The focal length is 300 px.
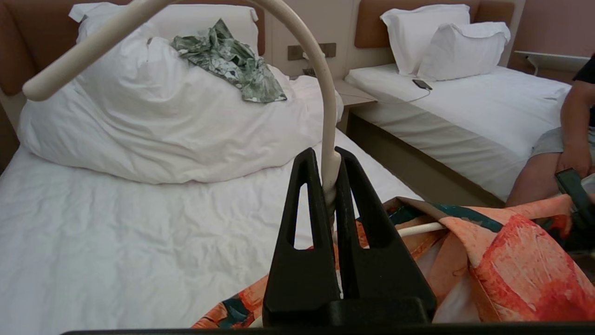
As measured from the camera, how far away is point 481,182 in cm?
136.6

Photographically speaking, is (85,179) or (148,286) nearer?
(148,286)

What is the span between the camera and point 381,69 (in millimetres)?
2057

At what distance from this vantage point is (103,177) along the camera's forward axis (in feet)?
3.051

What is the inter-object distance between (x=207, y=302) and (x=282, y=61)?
1576 millimetres

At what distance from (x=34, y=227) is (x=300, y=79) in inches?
42.26

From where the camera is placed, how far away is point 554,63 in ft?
6.916

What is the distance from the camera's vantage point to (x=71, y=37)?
1.271 m

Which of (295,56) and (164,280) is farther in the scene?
(295,56)

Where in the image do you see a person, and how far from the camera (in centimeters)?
(566,139), 109.5 centimeters

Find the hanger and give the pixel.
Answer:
[325,93]

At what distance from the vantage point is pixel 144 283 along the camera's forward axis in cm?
64.2

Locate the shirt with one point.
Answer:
(511, 269)

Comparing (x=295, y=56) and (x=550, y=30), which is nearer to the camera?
(x=295, y=56)

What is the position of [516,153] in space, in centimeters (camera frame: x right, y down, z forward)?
(88.5, -8.1, 121.6)

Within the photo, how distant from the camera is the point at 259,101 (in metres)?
0.954

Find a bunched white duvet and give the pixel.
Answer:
(163, 126)

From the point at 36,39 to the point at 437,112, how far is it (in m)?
1.820

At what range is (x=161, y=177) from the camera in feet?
2.980

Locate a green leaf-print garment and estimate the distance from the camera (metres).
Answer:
[232, 61], 0.952 metres

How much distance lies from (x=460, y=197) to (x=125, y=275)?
4.934 ft

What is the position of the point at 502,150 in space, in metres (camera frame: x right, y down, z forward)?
(0.857, -0.095, 1.259)
